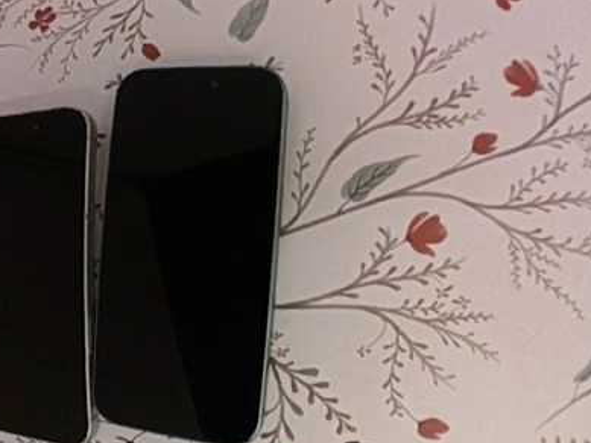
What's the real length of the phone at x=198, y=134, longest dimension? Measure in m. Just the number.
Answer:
0.144
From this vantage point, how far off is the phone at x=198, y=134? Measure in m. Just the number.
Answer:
0.197
